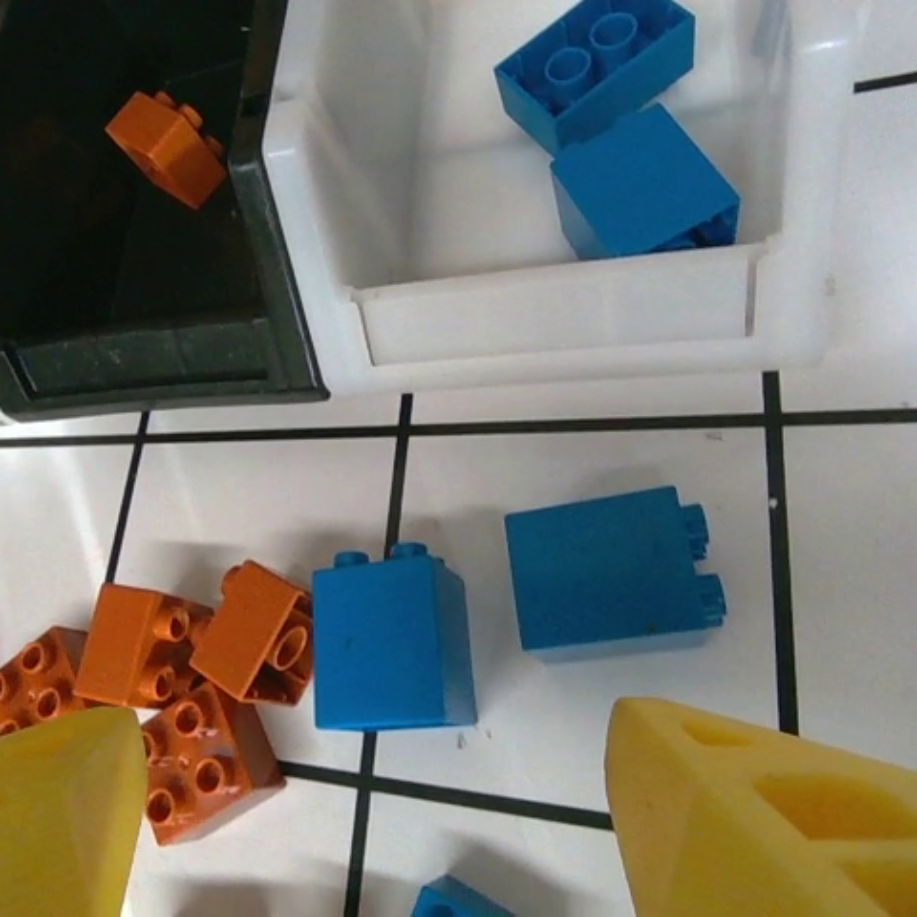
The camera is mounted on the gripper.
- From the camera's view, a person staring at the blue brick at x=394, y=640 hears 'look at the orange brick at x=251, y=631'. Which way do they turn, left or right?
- Left.
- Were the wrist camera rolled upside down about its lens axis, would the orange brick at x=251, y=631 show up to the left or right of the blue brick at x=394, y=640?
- Right.
